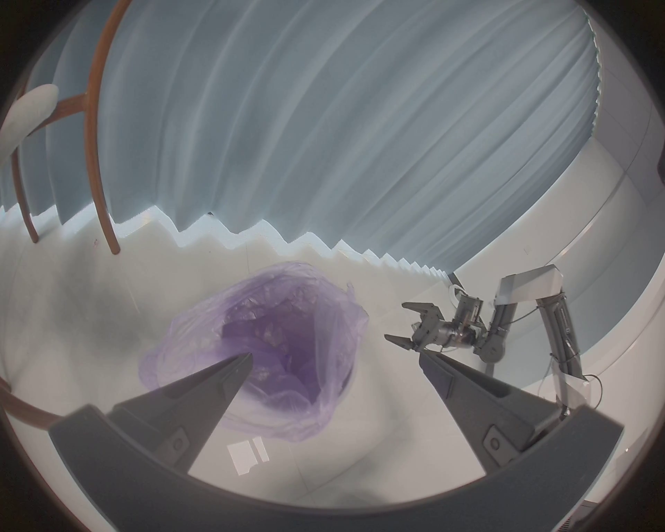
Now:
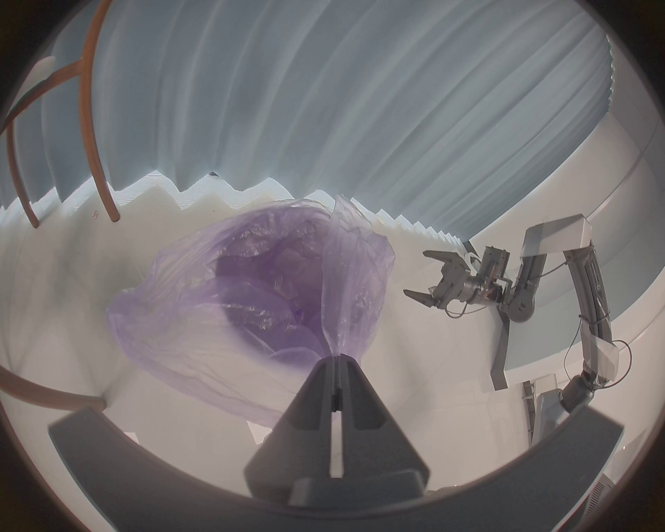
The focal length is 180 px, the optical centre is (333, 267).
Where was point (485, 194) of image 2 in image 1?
[467, 230]
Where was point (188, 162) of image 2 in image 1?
[188, 205]
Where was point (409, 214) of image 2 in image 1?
[395, 252]
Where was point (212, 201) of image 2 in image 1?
[208, 242]
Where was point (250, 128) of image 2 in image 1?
[248, 179]
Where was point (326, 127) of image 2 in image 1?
[318, 179]
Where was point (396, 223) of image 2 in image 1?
[381, 261]
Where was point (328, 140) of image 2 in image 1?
[319, 192]
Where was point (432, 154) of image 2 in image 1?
[416, 200]
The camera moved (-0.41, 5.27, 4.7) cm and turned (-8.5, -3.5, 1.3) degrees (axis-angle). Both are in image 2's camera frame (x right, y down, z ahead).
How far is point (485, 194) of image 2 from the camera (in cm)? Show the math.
Match in image 1: (467, 230)
Lens distortion: too large to triangulate
Depth ≈ 100.8 cm
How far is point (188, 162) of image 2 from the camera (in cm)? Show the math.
Match in image 1: (188, 205)
Lens distortion: too large to triangulate
Depth ≈ 35.5 cm
